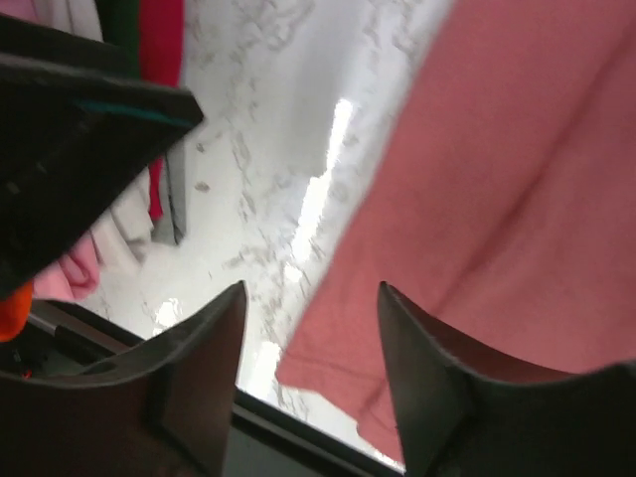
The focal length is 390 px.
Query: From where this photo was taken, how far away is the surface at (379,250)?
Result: 229 mm
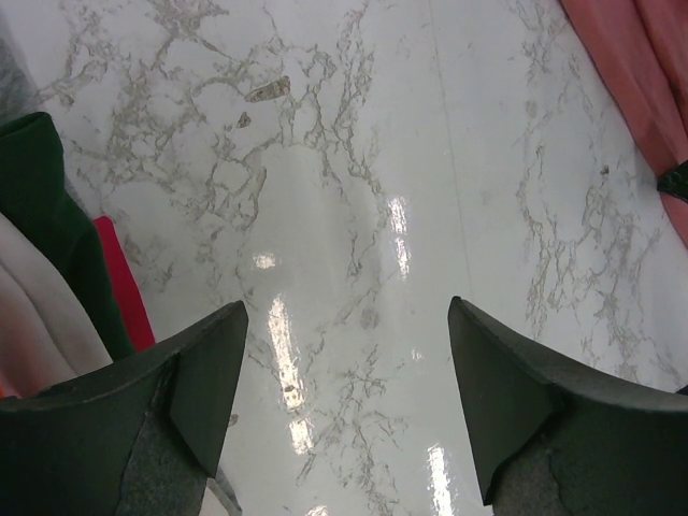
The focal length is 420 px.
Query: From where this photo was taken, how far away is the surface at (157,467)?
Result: 82 mm
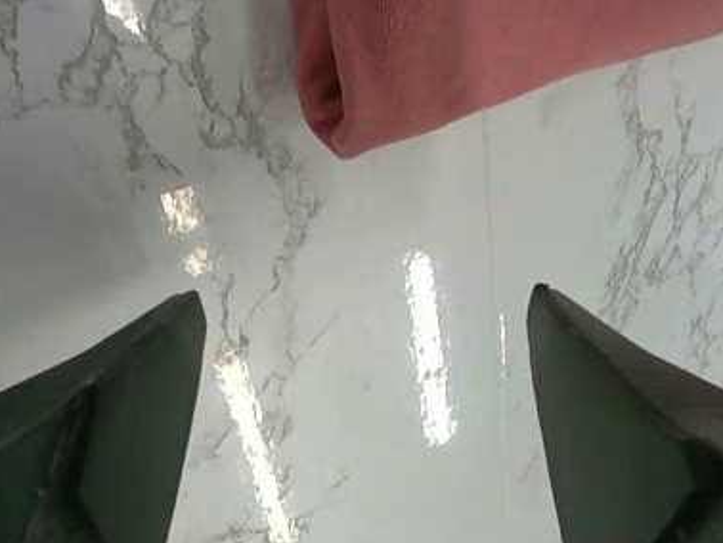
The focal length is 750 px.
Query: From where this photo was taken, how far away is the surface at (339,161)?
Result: 177 mm
